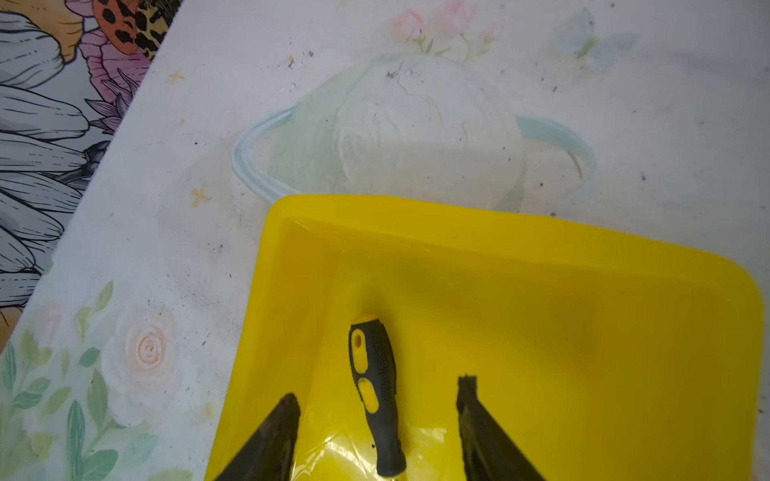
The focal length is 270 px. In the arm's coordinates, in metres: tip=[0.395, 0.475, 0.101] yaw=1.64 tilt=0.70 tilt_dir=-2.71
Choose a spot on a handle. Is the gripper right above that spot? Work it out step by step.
Handle: at (375, 387)
Going straight down, the gripper lands at: (412, 360)
Error right in the image ≈ -0.017 m
Error up in the image ≈ -0.010 m
Image right, in the arm's axes = (cos(yaw), sin(yaw)) = (cos(1.64), sin(1.64)) = (-0.069, 0.998)
Image up, in the arm's axes = (-sin(yaw), cos(yaw)) = (-0.998, -0.069)
Move = error right × image right + error up × image up = -0.017 × (-0.069, 0.998) + (-0.010) × (-0.998, -0.069) = (0.011, -0.016) m
New position = tip + move = (0.395, 0.475) + (0.011, -0.016) = (0.406, 0.459) m
Distance to move = √(0.011² + (-0.016)²) = 0.019 m
Lined up (within 0.02 m)? 0.019 < 0.02, so yes
